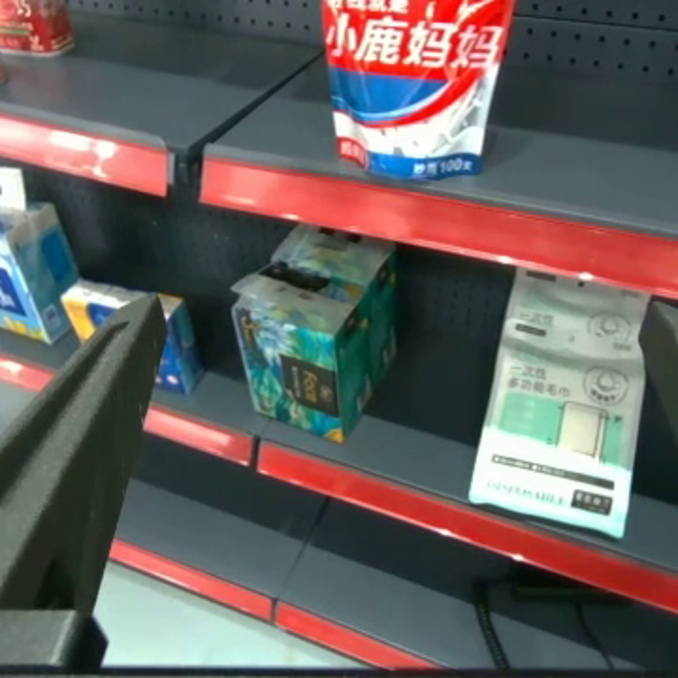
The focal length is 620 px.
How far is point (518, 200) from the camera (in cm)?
45.4
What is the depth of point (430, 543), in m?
1.035
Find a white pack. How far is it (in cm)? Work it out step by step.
Position in the image: (560, 407)
Edges: (493, 387), (638, 418)
Size in pixels = sqrt((638 - 493)^2 + (418 - 387)^2) = 148 px
Real size ≈ 16.5 cm
Distance from the camera = focal length * real size / size in pixels = 620 * 16.5 / 148 = 69.1 cm
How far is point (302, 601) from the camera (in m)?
0.952
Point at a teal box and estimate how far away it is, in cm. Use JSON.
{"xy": [307, 330], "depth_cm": 65.3}
